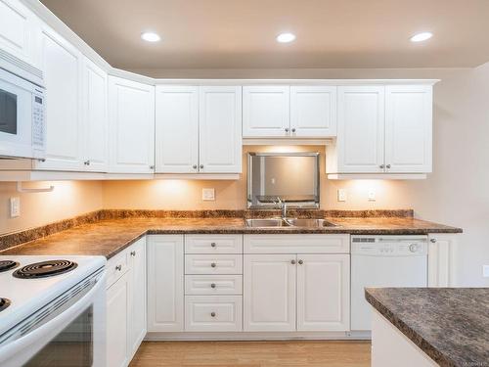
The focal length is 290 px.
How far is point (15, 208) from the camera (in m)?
1.803
